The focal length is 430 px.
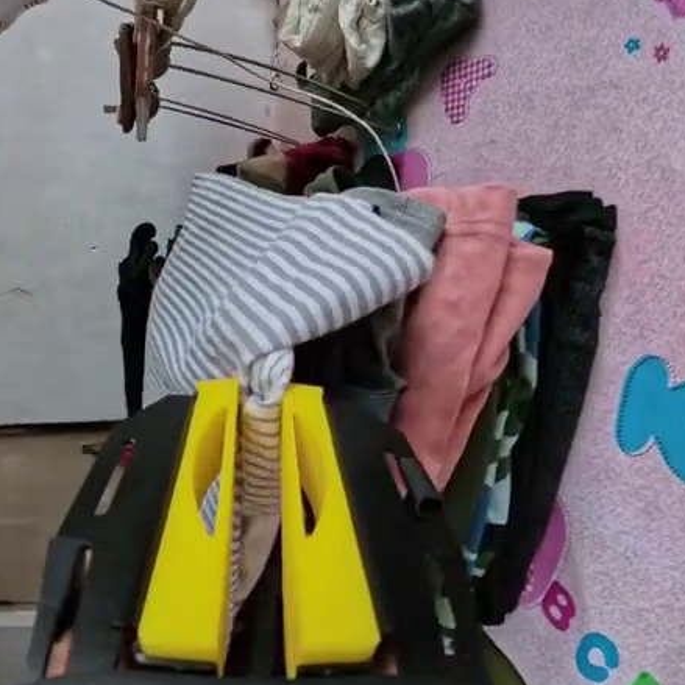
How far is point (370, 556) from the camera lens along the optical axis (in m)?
0.072

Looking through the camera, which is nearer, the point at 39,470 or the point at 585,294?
the point at 585,294

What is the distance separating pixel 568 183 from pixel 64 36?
1507 mm

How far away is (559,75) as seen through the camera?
0.422m

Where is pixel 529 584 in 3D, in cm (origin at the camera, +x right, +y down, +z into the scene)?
(22.4, 26.2, 43.3)

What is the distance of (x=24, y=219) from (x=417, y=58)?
124.1 centimetres

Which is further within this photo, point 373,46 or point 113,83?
point 113,83

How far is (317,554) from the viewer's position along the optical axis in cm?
7.0

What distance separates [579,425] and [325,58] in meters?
0.704

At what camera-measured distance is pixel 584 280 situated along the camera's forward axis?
38.3cm

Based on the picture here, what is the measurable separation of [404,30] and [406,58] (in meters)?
0.050

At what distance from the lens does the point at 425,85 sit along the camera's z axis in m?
0.647

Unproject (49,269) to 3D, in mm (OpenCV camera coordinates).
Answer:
(-940, -260, 1200)

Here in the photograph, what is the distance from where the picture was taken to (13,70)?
0.983 metres

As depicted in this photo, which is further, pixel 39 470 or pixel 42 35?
pixel 39 470

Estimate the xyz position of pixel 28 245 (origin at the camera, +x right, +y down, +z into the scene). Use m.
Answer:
(-0.991, -0.338, 1.151)

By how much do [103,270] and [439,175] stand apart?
1140mm

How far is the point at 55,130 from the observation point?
1.107 metres

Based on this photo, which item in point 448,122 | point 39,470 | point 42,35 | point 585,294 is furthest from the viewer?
point 39,470

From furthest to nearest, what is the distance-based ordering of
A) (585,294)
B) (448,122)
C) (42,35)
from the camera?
1. (42,35)
2. (448,122)
3. (585,294)

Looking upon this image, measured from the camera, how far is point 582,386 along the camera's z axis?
39.5 centimetres

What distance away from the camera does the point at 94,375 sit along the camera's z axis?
53.68 inches

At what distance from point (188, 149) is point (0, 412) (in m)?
1.149
